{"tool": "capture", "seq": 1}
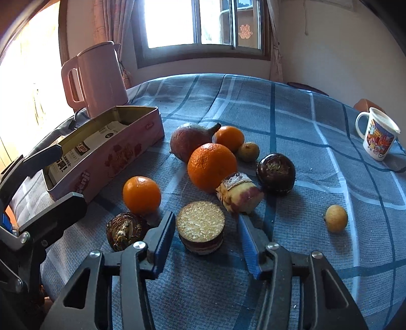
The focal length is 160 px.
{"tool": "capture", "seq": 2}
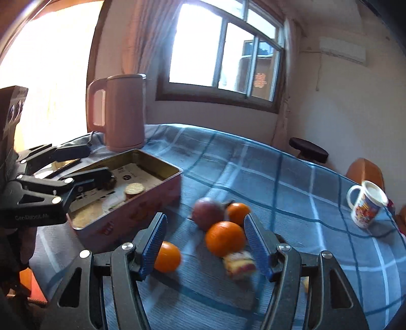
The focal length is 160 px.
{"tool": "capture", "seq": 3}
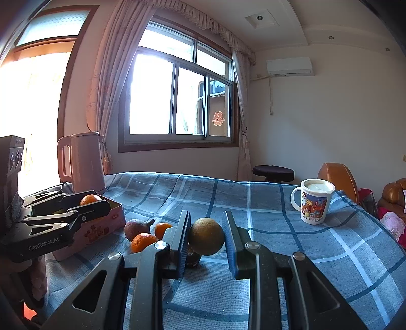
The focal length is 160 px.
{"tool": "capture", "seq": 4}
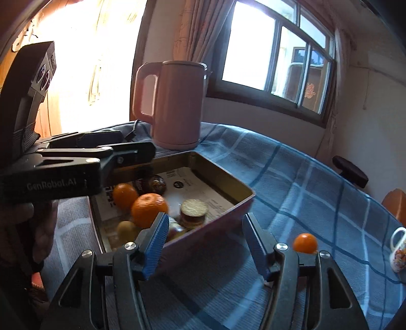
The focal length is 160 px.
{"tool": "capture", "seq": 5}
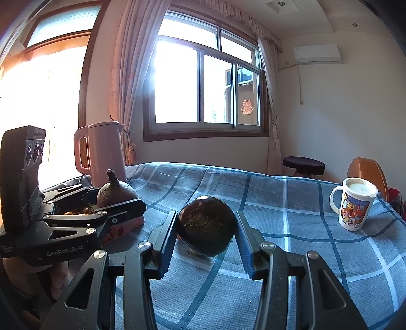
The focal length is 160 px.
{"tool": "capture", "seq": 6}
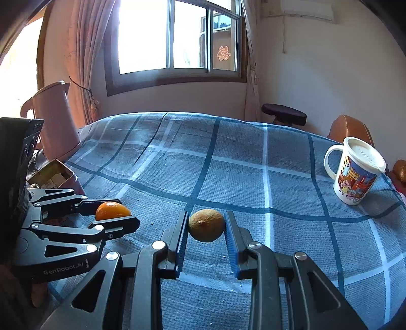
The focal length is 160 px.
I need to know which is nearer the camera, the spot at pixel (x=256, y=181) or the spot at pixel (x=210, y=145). the spot at pixel (x=256, y=181)
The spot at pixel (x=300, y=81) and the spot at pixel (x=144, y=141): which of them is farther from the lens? the spot at pixel (x=300, y=81)
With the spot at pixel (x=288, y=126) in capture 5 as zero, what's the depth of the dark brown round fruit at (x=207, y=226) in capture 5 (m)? -2.083 m
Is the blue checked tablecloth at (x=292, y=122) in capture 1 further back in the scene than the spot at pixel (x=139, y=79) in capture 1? no
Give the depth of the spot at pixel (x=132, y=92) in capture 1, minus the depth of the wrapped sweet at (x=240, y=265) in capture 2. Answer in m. 0.300 m
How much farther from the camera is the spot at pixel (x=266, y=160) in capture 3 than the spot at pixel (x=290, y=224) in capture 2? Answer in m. 2.222 m
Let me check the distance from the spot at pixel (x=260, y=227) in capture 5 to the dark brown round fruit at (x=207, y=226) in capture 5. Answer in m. 0.218 m
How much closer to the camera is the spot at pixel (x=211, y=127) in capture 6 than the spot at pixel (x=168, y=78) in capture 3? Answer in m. 1.145 m
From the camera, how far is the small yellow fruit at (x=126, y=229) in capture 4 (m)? 0.148 m
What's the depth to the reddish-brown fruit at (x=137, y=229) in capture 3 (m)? 0.237 m
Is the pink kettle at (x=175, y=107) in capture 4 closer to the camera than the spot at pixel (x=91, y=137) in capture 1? no
